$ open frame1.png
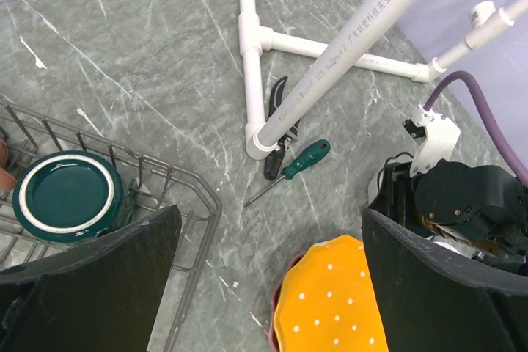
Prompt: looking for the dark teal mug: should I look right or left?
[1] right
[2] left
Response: [2] left

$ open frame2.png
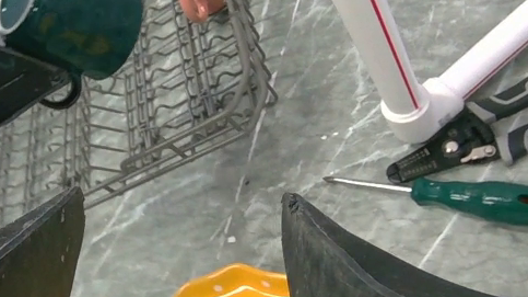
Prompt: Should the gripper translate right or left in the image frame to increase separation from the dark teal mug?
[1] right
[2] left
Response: [1] right

